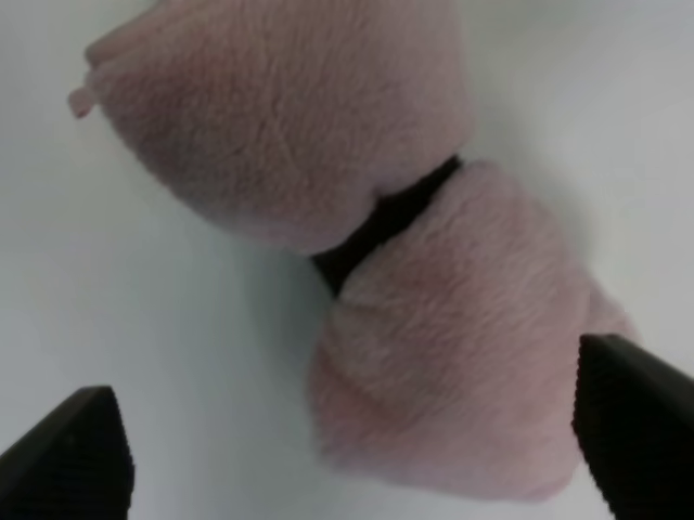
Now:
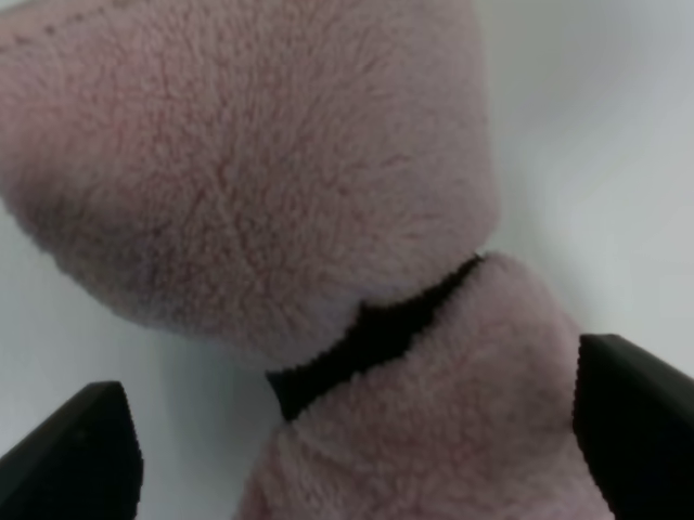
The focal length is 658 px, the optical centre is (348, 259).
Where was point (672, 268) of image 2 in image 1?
[647, 175]
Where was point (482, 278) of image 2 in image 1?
[464, 173]
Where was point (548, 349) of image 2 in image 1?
[513, 215]
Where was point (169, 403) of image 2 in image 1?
[252, 310]
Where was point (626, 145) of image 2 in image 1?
[594, 78]
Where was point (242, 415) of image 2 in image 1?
[307, 317]
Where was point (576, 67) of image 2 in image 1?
[544, 20]
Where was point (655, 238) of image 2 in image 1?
[629, 152]
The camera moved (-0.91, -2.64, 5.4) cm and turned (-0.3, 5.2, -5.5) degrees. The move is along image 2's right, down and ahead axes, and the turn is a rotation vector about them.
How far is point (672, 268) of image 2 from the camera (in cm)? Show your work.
Match in image 1: (647, 175)
Lens distortion: small
With the camera's turn undone = (647, 175) rotated by (0.3, -5.2, 5.5) degrees = (584, 200)
Disparity in x = 584 - 672 = -88 px
Pixels from centre = 584 - 348 = 236 px
Depth = (focal length · move right - pixels from centre · move ahead) / disparity = (658 · (-0.91) - 236 · 5.4) / (-88) = (-598.78 - 1274.4) / (-88) = -1873.18 / (-88) = 21.3 cm
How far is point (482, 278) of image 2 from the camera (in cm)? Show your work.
Match in image 1: (464, 173)
Lens distortion: small
With the camera's turn undone = (464, 173) rotated by (0.3, -5.2, 5.5) degrees = (411, 179)
Disparity in y = 179 - 278 = -99 px
Pixels from centre = 179 - 259 = -80 px
Depth = (focal length · move down - pixels from centre · move ahead) / disparity = (658 · (-2.64) - (-80) · 5.4) / (-99) = (-1737.12 - (-432)) / (-99) = -1305.12 / (-99) = 13.2 cm
